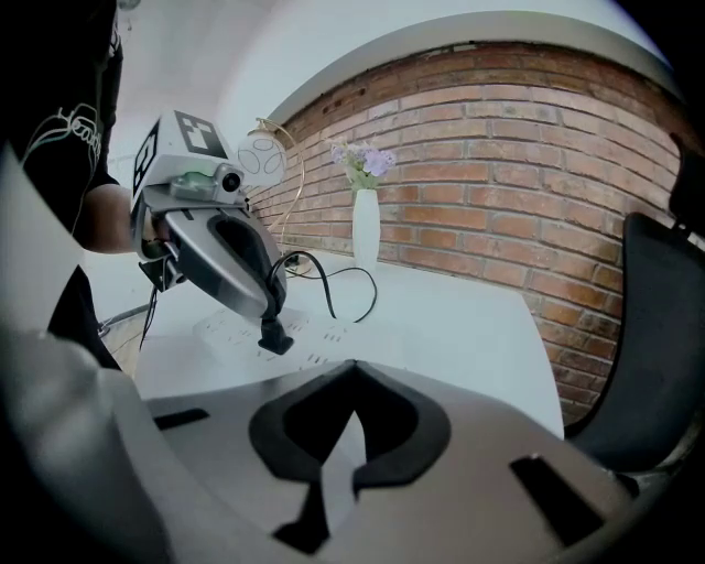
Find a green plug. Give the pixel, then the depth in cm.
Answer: I don't see any green plug in this image.
Find the black plug. Give the pixel, then the depth in cm.
Answer: (273, 337), 13 cm
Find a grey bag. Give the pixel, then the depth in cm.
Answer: I can't answer that: there isn't a grey bag in the photo.
Which is farther from the spot the photo was taken from, the spot at (491, 273) or the spot at (451, 318)?
Answer: the spot at (491, 273)
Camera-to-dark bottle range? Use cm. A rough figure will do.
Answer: The camera can't see the dark bottle from here.
